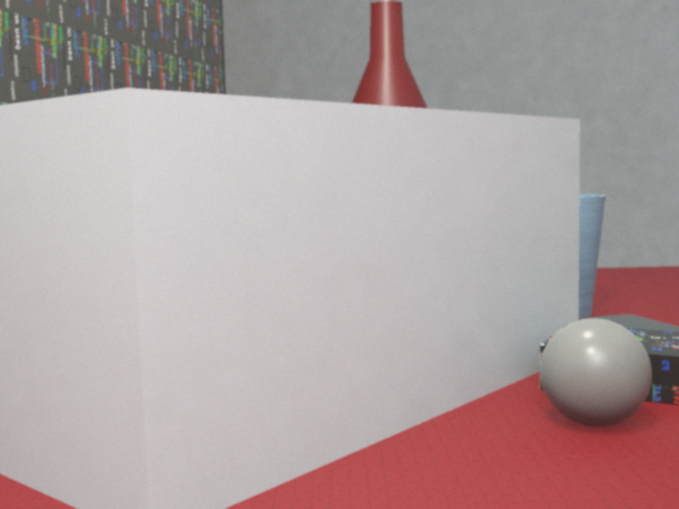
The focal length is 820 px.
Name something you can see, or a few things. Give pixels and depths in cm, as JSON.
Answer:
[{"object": "ball", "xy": [595, 373], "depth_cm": 41.0}]

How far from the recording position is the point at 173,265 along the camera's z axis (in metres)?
0.315

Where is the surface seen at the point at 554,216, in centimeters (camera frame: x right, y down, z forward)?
(14.6, -2.6, 55.9)

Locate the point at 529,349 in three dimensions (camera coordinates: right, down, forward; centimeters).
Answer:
(12.6, 6.3, 54.2)

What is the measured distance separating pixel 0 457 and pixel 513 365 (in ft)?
1.004

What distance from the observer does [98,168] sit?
31.2cm

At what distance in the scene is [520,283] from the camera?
52.8 centimetres

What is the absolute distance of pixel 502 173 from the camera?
1.651ft

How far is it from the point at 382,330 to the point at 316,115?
0.381 ft

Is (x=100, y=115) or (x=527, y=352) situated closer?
(x=100, y=115)

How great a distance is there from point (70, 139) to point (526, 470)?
0.245 metres

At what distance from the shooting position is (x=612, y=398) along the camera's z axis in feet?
1.345

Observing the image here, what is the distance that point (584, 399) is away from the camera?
1.357 ft

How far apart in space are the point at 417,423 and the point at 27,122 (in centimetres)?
24.9

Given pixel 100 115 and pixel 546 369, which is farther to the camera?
pixel 546 369

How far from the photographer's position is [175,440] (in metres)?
0.320

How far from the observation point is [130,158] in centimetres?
29.8
